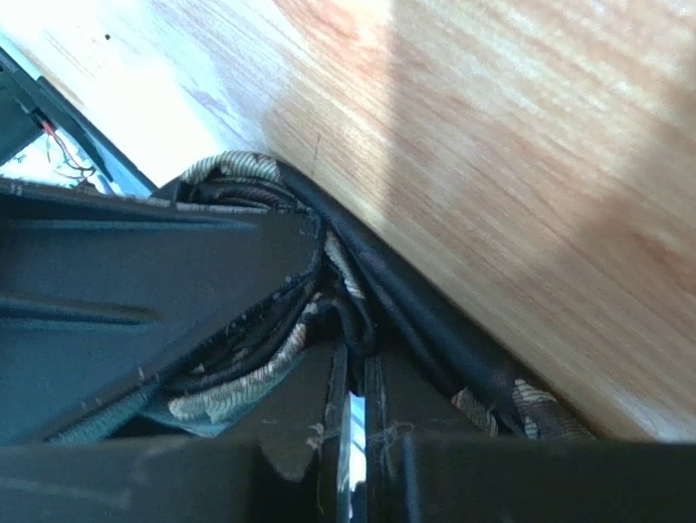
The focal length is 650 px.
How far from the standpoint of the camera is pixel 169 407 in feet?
0.408

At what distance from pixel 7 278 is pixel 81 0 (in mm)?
80

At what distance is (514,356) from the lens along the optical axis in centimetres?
11.2

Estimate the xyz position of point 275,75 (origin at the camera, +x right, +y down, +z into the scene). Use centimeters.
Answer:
(-1.1, -2.9, 10.1)

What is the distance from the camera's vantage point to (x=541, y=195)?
6.7 cm

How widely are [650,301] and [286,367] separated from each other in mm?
74

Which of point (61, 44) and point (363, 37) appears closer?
point (363, 37)

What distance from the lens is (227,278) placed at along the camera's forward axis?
127 mm

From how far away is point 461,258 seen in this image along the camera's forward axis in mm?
97

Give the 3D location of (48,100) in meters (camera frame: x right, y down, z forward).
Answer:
(-0.218, -0.118, 0.475)

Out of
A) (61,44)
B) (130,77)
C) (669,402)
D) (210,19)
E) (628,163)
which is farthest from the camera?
(61,44)

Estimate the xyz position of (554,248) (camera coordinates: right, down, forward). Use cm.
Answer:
(2.4, -0.1, 7.3)

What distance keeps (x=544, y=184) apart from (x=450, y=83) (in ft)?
0.046

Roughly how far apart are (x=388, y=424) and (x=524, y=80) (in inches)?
1.91

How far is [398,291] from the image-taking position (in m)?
0.119

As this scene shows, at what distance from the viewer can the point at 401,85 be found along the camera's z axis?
7.3cm

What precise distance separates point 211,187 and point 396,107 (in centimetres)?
7.3

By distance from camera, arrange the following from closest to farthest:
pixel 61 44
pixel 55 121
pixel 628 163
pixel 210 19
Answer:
pixel 628 163 → pixel 210 19 → pixel 61 44 → pixel 55 121

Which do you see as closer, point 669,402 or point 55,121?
point 669,402

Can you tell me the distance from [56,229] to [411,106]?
0.091 m

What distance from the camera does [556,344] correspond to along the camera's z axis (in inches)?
3.67

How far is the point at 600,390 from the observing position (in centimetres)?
9.3

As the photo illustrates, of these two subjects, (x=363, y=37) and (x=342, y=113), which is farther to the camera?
(x=342, y=113)
